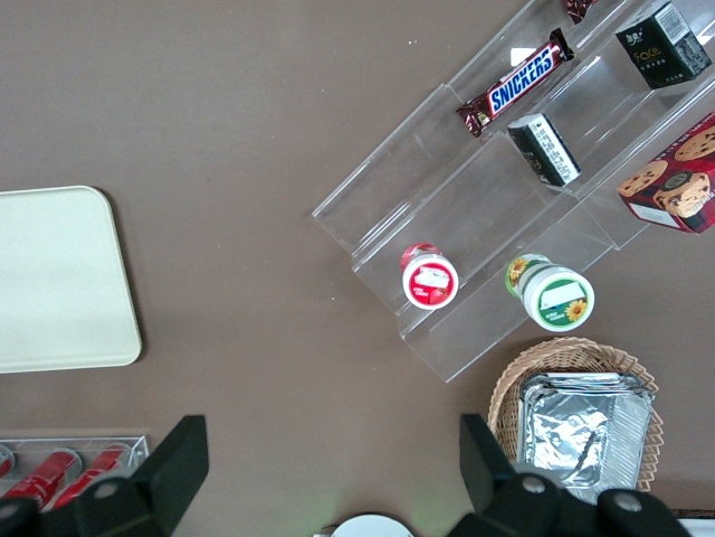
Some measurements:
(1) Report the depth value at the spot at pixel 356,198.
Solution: The depth of the spot at pixel 356,198 is 570 mm.
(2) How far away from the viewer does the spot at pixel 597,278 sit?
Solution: The camera is separated from the spot at pixel 597,278 by 587 mm.
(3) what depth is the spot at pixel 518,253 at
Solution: The range from the camera to the spot at pixel 518,253 is 526 mm.
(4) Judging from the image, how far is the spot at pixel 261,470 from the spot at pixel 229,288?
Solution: As the crow flies, the spot at pixel 261,470 to the spot at pixel 229,288 is 292 mm.
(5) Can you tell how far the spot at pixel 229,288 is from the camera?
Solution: Measured from the camera, the spot at pixel 229,288 is 607 mm away.
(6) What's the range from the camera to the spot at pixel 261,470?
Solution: The camera is separated from the spot at pixel 261,470 by 679 mm.
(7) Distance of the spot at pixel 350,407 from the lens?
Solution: The spot at pixel 350,407 lies at roughly 648 mm from the camera.
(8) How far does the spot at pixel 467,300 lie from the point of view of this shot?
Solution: The spot at pixel 467,300 is at a depth of 551 mm.
